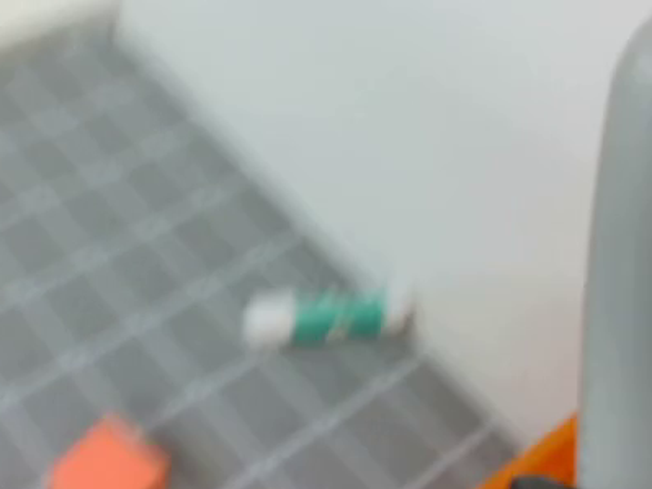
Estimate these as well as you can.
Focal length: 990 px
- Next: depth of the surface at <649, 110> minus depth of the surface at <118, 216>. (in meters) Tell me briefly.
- Depth difference is -0.466 metres.
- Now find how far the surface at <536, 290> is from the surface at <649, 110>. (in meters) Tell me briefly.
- That's roughly 0.387 metres.
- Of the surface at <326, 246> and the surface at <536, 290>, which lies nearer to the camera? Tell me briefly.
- It looks like the surface at <536, 290> is nearer.
